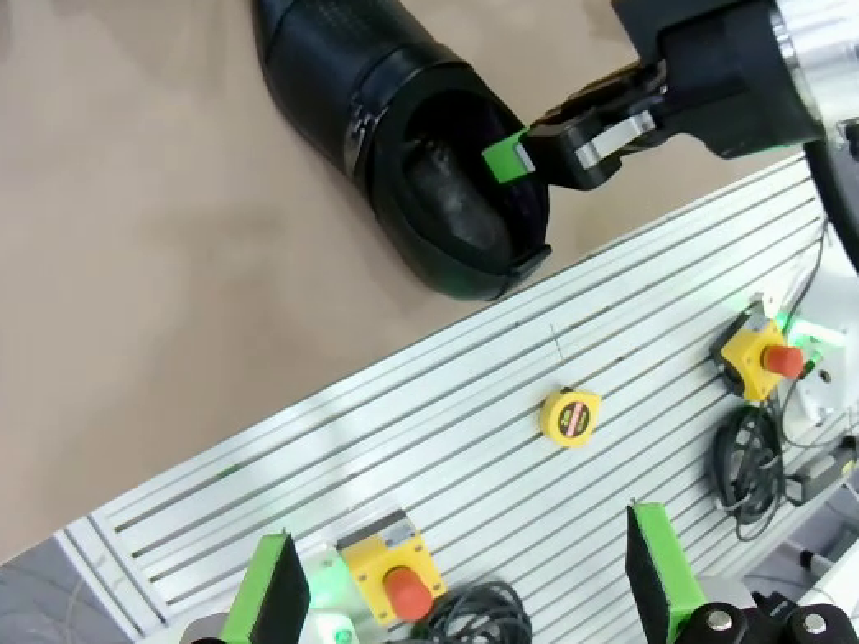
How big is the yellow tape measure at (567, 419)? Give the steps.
Real span ≈ 6.1 cm
Edges: (562, 447), (574, 389)
Apparent span = √((574 − 562)² + (447 − 389)²) = 59 px
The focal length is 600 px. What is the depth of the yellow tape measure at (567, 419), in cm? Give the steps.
Depth = focal length × real span / apparent span = 600 × 6.1 / 59 = 62.0 cm
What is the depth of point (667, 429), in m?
0.692
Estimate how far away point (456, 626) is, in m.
0.615
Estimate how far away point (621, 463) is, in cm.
67.5
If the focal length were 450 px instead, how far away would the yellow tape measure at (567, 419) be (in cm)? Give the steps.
Depth = focal length × real span / apparent span = 450 × 6.1 / 59 = 46.5 cm
